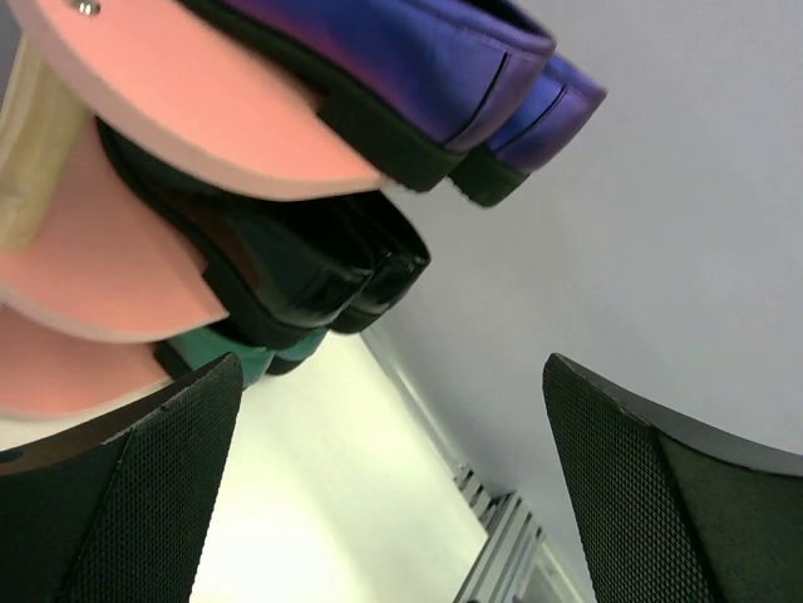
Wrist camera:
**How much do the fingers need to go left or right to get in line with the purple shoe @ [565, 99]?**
4.2 inches to the right.

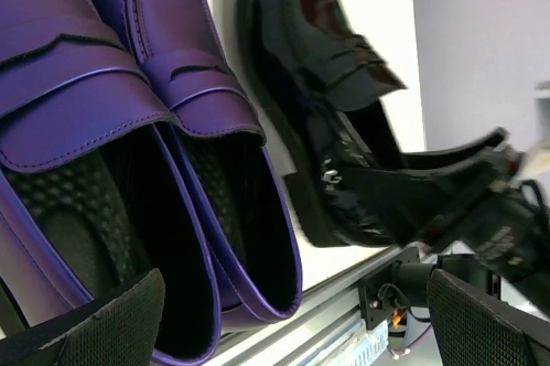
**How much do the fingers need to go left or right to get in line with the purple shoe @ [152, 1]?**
3.2 inches to the left.

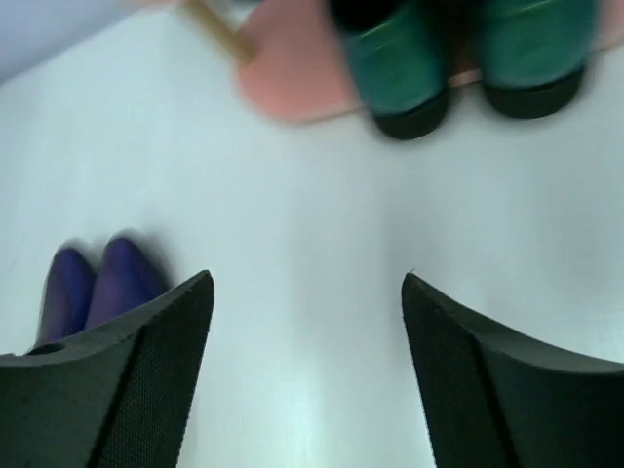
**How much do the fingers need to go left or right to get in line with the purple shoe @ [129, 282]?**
7.4 inches to the left.

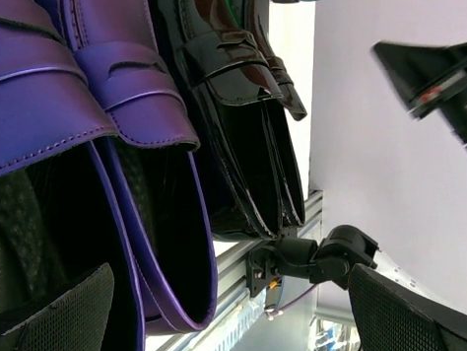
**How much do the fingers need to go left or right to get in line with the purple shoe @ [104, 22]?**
2.5 inches to the left.

